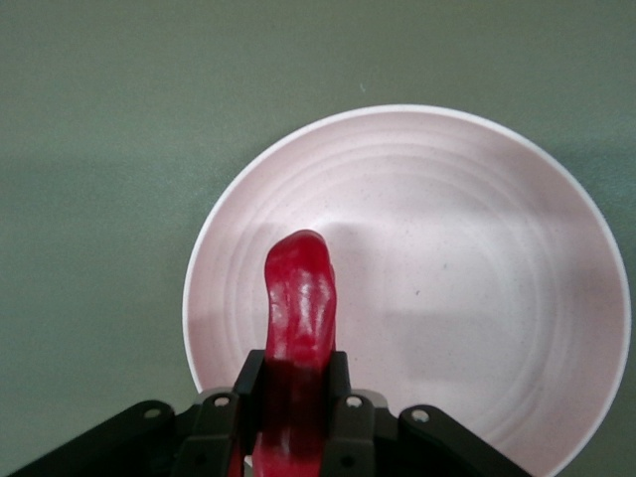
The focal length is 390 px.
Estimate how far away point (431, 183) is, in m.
0.182
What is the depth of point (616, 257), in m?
0.159
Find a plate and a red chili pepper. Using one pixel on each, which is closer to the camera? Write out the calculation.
Plate: pixel (482, 282), depth ≈ 18.7 cm
Red chili pepper: pixel (299, 272), depth ≈ 13.7 cm
Compare the depths: 13.7 < 18.7
Answer: red chili pepper
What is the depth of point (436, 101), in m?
0.183
